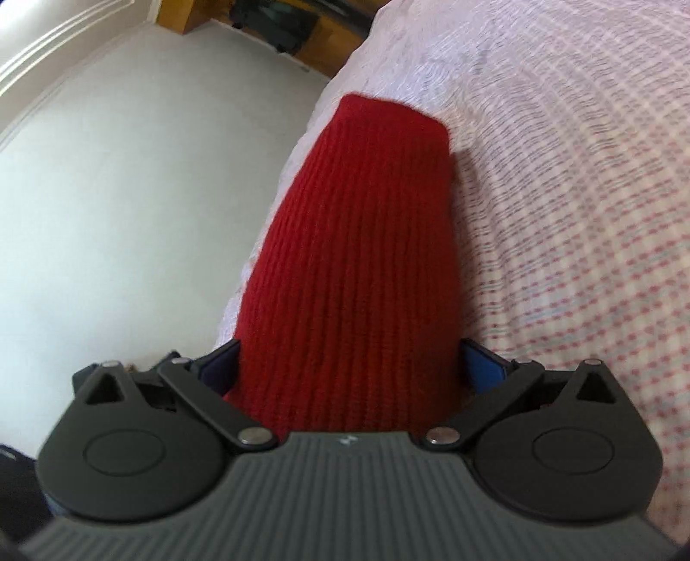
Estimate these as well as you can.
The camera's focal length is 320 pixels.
[request] what is distance of the white wall at [107, 194] to the camera
[1] 340.1 cm
[2] 159.7 cm
[reply] [2] 159.7 cm
[request] What's the distance from my viewpoint to the spot at [468, 208]?
[1] 17.9 cm
[2] 8.8 cm
[reply] [1] 17.9 cm
[request] Which would the camera see as farther away: the spot at [505, 25] or the spot at [210, 210]?
[1] the spot at [210, 210]
[2] the spot at [505, 25]
[reply] [1] the spot at [210, 210]
[request] How much distance separates the camera from the spot at [422, 310]?
[1] 8.5 cm
[2] 17.1 cm
[3] 12.1 cm
[reply] [3] 12.1 cm
[request] Estimate the real-world distance between the spot at [468, 208] and the white wall at [107, 194].
[1] 119.8 cm
[2] 222.9 cm
[3] 64.4 cm
[reply] [2] 222.9 cm
[request] Which has the larger distance to the camera, the spot at [490, 164] or the spot at [192, 125]?
[1] the spot at [192, 125]
[2] the spot at [490, 164]
[reply] [1] the spot at [192, 125]
